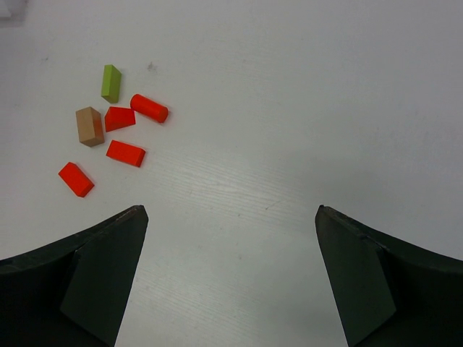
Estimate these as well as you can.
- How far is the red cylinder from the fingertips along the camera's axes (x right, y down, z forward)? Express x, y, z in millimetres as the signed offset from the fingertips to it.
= (-114, -111, 242)
